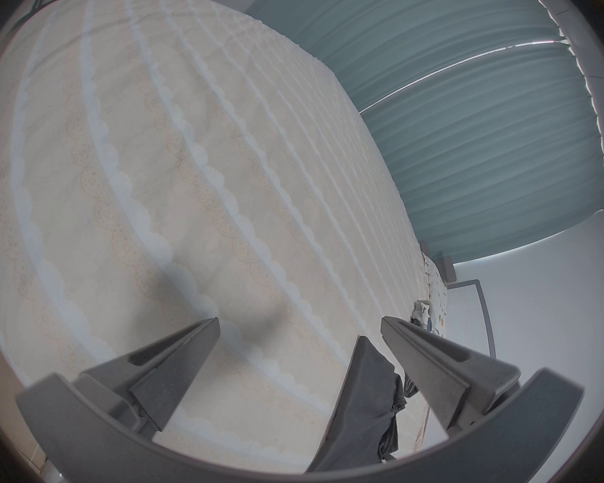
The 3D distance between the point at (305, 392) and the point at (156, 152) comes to two hundred eighty-five millimetres.
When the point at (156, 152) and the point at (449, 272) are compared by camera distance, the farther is the point at (449, 272).
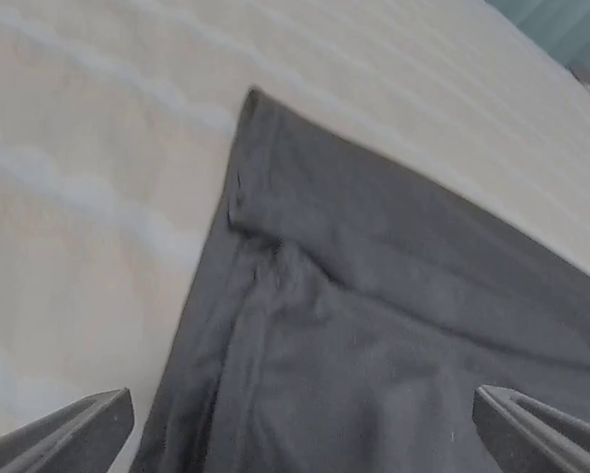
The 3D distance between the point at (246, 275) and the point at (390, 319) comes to sixty-nine millimetres.
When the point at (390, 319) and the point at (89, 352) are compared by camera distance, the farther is the point at (390, 319).
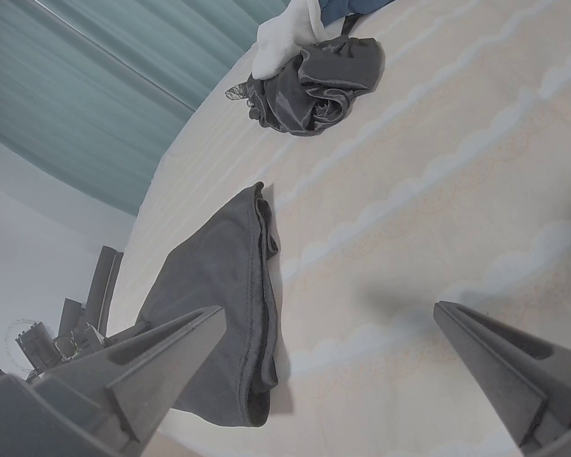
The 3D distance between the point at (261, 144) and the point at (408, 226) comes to two hundred sixty-nine millimetres.
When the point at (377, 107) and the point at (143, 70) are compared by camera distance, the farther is the point at (143, 70).
